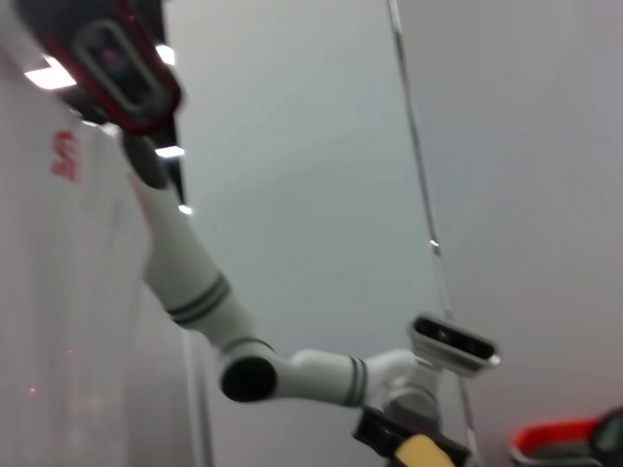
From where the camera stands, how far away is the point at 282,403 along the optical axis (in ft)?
2.905

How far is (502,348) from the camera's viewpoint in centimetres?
82.7

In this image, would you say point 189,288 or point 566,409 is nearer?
point 189,288

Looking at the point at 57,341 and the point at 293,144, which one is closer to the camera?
the point at 57,341

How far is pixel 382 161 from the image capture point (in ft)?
2.993

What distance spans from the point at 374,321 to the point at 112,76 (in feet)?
2.020

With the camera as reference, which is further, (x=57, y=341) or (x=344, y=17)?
(x=344, y=17)

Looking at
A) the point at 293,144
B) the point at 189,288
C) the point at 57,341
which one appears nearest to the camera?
the point at 57,341

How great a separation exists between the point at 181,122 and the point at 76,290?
730 millimetres

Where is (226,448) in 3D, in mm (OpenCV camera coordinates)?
(-140, 322, 901)

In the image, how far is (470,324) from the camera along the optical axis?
838 mm

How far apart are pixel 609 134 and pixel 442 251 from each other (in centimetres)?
29.2

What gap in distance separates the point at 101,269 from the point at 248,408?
0.594 meters

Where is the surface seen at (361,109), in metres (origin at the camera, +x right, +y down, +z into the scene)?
(0.069, -0.201, 0.933)

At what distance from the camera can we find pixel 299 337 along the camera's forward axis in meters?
0.894

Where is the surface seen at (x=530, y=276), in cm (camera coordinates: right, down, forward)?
(29.9, 5.8, 83.8)

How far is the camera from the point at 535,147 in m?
0.870

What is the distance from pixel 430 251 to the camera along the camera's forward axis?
866 mm

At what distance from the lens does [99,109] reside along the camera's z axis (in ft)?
1.122

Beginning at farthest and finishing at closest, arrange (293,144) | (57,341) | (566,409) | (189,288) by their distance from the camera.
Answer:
(293,144) → (566,409) → (189,288) → (57,341)

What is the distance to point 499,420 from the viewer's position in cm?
81.0

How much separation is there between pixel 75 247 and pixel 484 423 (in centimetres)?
65.7

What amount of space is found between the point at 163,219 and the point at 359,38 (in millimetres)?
542
